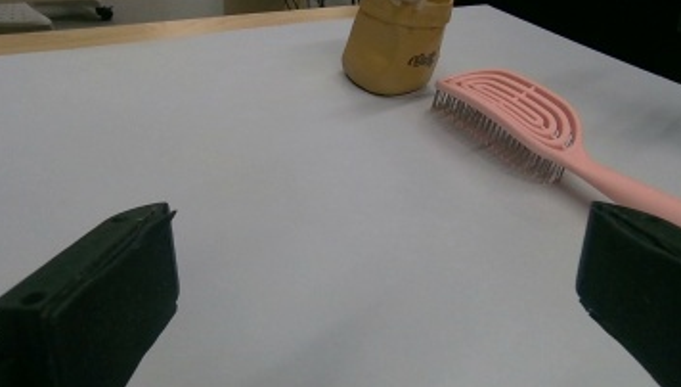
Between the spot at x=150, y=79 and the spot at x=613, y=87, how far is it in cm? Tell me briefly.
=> approx 47.8 cm
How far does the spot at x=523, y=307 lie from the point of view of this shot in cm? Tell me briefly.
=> 20.4 cm, roughly.
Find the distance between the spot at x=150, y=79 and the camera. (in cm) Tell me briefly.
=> Depth: 31.6 cm.
